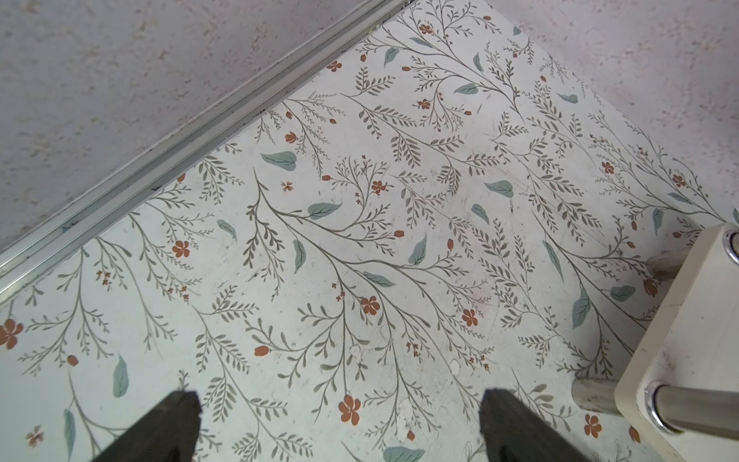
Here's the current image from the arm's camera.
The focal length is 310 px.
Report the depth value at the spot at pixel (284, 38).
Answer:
363 mm.
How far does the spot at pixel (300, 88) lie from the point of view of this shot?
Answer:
323 mm.
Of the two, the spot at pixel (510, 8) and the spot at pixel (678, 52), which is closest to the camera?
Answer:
The spot at pixel (678, 52).
